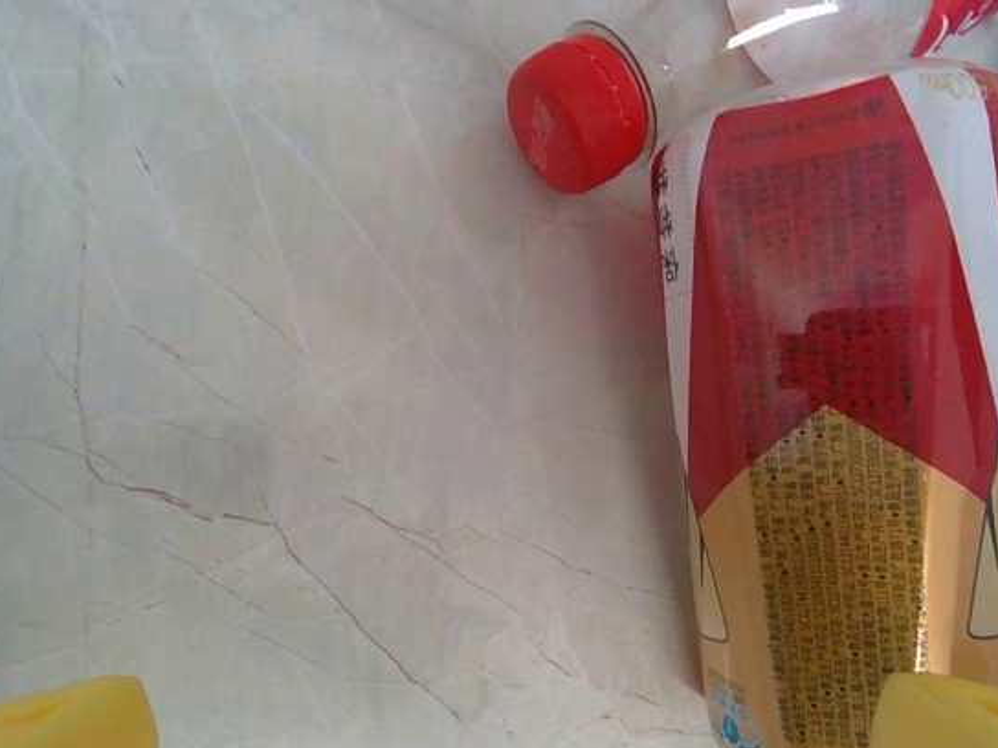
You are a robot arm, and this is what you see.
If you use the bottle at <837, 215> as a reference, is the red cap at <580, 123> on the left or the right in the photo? left
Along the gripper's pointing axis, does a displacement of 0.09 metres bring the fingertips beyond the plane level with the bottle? yes
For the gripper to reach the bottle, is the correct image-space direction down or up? up
